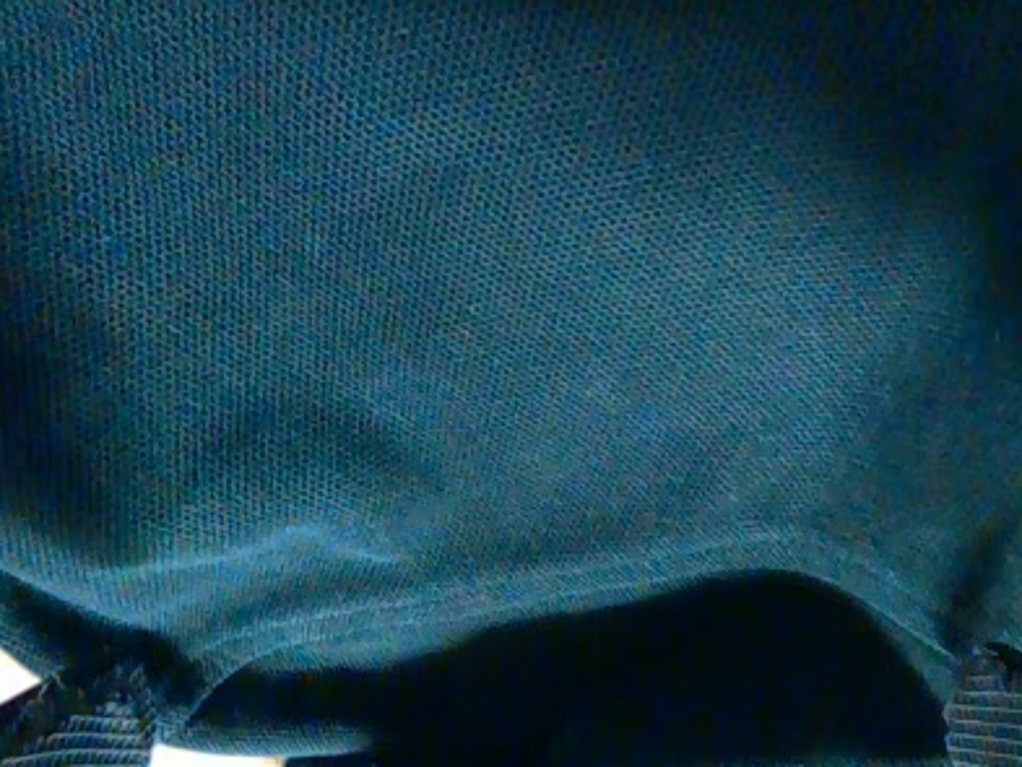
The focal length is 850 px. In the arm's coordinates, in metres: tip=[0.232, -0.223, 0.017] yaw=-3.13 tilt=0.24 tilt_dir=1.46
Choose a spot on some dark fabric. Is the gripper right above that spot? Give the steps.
Dark fabric: at (537, 339)
Where the gripper would land: (552, 527)
Offset right in the image ≈ -0.003 m
Offset up in the image ≈ 0.030 m
Image right, in the arm's axes = (cos(yaw), sin(yaw)) = (cos(-3.13), sin(-3.13)) = (-1.000, -0.012)
Image up, in the arm's axes = (-sin(yaw), cos(yaw)) = (0.012, -1.000)
Move = offset right × image right + offset up × image up = -0.003 × (-1.000, -0.012) + 0.030 × (0.012, -1.000) = (0.003, -0.030) m
Goal = tip + move = (0.232, -0.223) + (0.003, -0.030) = (0.235, -0.253) m
Length of the move = √(0.003² + (-0.030)²) = 0.030 m
Lined up (within 0.02 m)? 0.030 ≥ 0.02, so no
